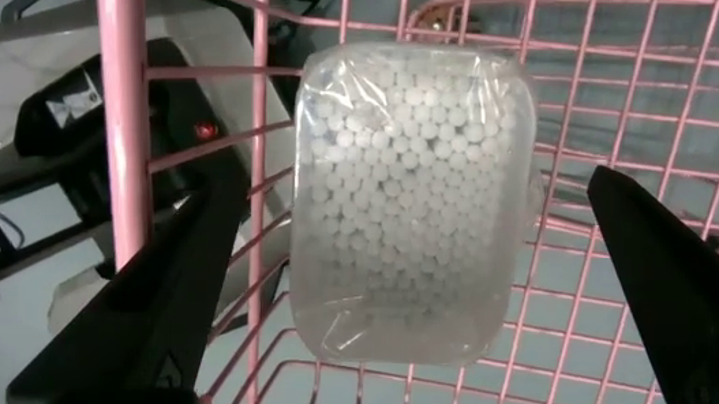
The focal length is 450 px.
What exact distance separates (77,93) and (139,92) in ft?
2.263

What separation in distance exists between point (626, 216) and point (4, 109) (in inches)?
33.02

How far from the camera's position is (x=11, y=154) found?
2.354 feet

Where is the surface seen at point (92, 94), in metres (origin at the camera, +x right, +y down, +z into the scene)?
(-0.398, -0.160, 0.682)

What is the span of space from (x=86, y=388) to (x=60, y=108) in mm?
784

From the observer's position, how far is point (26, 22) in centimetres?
64.0

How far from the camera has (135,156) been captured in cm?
12.0

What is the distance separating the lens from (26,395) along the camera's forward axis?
6.3 cm

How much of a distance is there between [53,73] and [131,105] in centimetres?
65.8

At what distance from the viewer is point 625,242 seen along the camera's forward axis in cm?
11.0

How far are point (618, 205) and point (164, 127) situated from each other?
2.029 ft

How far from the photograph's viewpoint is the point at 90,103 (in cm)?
68.8

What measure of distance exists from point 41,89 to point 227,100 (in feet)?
0.975

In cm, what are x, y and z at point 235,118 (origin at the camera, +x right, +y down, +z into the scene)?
(-15.8, -10.6, 57.8)

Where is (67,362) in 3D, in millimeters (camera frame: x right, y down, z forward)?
(-44, 24, 69)

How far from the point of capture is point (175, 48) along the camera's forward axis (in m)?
0.595

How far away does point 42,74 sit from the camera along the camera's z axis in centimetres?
64.1

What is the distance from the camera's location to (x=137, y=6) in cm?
11.2
